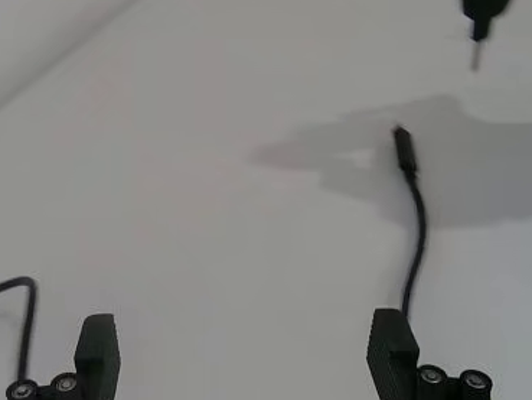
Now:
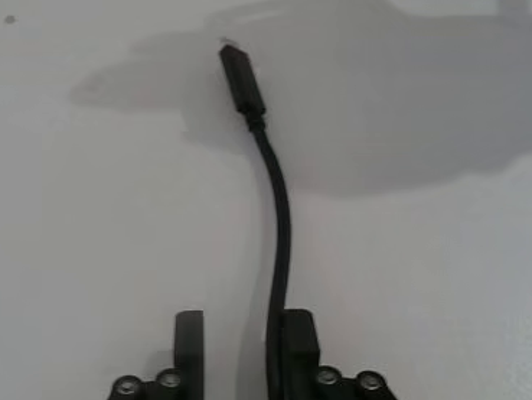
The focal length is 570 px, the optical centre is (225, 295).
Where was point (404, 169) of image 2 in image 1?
[463, 219]
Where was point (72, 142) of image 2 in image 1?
[244, 191]
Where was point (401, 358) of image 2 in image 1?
[448, 330]
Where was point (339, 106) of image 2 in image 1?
[423, 178]
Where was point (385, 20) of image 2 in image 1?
[461, 125]
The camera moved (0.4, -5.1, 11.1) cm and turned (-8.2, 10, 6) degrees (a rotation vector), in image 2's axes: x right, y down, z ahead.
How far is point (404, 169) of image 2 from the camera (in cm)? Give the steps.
Same point in image 1: (463, 219)
Lens distortion: small
Without the rotation = (463, 219) rotated by (8.2, -10, -6) degrees = (346, 121)
Parallax in x = 346 - 404 = -58 px
Pixels from centre = 346 - 225 = 121 px
Depth = (focal length · move right - pixels from centre · move ahead) / parallax = (570 · 0.4 - 121 · 11.1) / (-58) = (228 - 1343.1) / (-58) = -1115.1 / (-58) = 19.2 cm
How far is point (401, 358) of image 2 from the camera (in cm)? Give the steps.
Same point in image 1: (448, 330)
Lens distortion: small
Without the rotation = (448, 330) rotated by (8.2, -10, -6) degrees = (338, 231)
Parallax in y = 231 - 358 = -127 px
Pixels from centre = 231 - 295 = -64 px
Depth = (focal length · move down - pixels from centre · move ahead) / parallax = (570 · (-5.1) - (-64) · 11.1) / (-127) = (-2907 - (-710.4)) / (-127) = -2196.6 / (-127) = 17.3 cm
